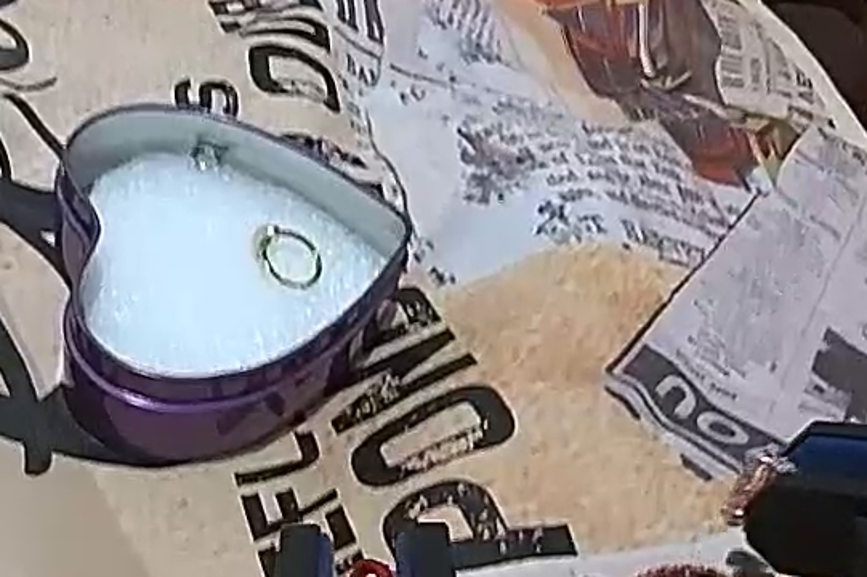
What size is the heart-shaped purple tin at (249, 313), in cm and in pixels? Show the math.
Real size ≈ 8.9 cm
Endpoints: (58, 234), (354, 357)
Size in pixels = √((354 − 58)² + (357 − 234)²) = 321 px
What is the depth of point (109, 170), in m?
0.284
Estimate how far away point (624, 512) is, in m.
0.227
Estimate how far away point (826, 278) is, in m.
0.388
